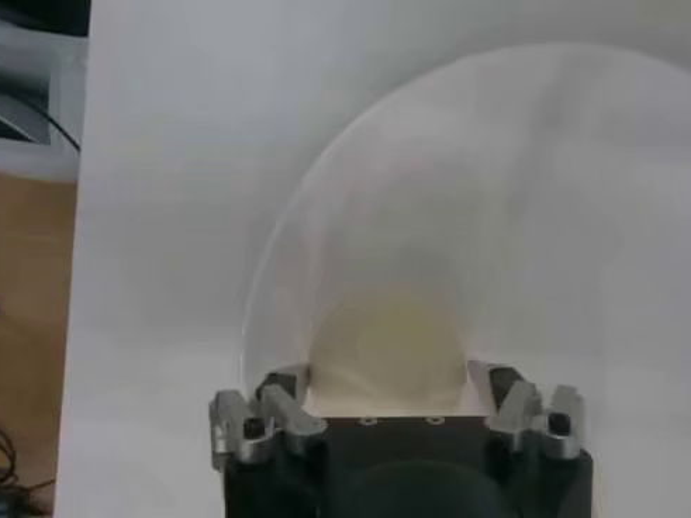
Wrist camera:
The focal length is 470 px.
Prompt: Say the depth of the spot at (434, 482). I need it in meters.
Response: Approximately 0.128 m

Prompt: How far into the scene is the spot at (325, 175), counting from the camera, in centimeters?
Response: Approximately 23.0 cm

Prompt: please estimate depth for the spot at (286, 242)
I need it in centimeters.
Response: Approximately 23.4 cm

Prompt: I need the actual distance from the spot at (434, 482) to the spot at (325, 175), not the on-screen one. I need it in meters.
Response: Approximately 0.149 m

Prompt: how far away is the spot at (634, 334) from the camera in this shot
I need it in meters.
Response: Approximately 0.244 m

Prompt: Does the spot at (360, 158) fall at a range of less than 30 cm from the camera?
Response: Yes

